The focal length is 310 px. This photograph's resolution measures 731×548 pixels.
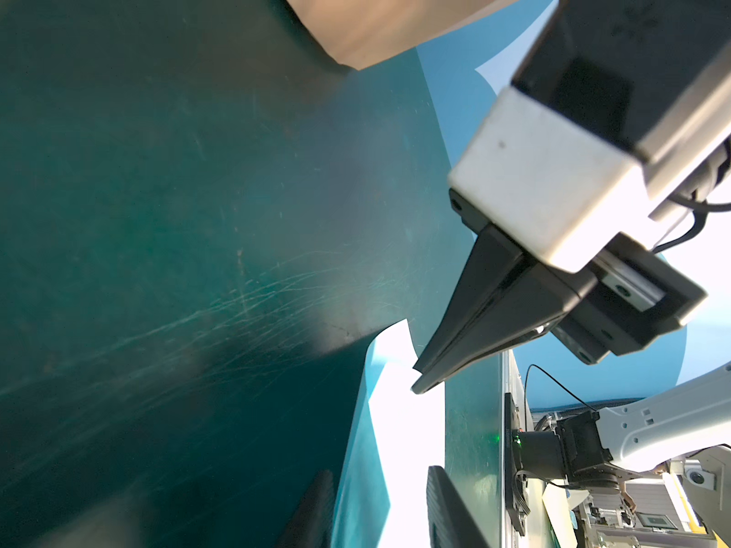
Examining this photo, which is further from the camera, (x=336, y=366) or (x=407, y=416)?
(x=407, y=416)

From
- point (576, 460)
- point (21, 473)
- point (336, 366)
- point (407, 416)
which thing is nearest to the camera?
point (21, 473)

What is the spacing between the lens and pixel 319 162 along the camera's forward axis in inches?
6.78

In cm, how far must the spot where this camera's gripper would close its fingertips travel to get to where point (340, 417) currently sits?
5.4

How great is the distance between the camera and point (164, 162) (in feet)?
0.330

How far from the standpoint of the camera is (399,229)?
25.0 cm

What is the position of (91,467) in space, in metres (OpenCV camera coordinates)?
(-0.062, 0.041, 0.071)

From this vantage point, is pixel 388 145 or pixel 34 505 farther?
pixel 388 145

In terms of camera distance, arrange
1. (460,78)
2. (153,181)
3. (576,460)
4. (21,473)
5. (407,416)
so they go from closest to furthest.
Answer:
(21,473) → (153,181) → (407,416) → (576,460) → (460,78)

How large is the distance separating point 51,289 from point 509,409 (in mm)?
535

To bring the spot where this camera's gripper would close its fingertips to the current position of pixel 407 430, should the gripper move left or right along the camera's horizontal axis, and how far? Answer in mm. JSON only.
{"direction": "right", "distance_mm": 22}

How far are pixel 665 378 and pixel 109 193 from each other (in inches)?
34.87

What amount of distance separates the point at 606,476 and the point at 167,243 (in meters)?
0.521

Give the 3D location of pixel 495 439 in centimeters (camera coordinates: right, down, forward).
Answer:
(17.2, 20.3, 38.4)

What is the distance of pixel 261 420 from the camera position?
0.358 feet

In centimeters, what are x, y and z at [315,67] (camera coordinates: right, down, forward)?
(-2.9, -11.4, 18.9)

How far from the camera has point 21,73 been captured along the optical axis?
7.8cm

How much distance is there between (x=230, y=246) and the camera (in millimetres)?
114

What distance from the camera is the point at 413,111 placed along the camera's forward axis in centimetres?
35.6

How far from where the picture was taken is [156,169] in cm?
9.8

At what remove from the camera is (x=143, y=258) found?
9.0 cm

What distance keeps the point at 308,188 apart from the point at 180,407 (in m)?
0.106

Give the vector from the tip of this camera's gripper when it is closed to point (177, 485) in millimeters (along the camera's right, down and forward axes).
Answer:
(-56, -1, -9)

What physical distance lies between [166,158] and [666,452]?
1.651 ft

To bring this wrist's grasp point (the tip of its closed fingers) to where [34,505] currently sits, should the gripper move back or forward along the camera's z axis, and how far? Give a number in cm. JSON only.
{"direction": "back", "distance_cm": 3.0}

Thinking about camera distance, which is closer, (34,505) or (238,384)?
(34,505)

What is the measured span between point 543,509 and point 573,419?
259mm
